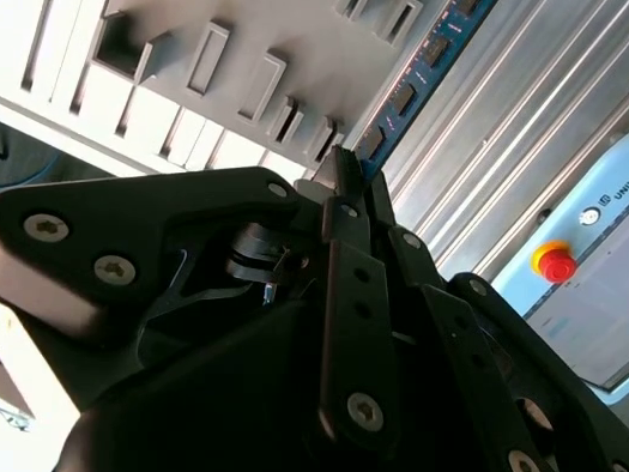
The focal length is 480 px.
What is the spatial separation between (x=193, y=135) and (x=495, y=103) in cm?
25.4

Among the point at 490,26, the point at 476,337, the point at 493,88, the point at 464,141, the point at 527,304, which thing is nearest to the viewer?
the point at 476,337

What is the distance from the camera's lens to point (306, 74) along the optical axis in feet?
1.204

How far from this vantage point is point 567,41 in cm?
36.0

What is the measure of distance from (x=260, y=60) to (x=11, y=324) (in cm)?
32.1

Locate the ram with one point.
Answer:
(435, 47)

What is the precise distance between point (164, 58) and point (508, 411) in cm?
35.8

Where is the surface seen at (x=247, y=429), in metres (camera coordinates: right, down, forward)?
(-0.009, 0.027, 0.066)

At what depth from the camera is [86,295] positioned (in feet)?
0.234

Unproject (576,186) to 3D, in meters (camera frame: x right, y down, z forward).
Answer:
(0.221, -0.042, 0.393)

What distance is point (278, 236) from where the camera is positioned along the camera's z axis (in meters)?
0.116

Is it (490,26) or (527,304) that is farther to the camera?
(527,304)

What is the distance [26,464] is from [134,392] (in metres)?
2.192

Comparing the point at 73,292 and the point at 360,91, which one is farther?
the point at 360,91

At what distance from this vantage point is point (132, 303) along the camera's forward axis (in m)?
0.074

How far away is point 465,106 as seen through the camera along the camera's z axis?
38.8cm

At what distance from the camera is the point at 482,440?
7.4cm

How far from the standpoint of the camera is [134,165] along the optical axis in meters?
0.418
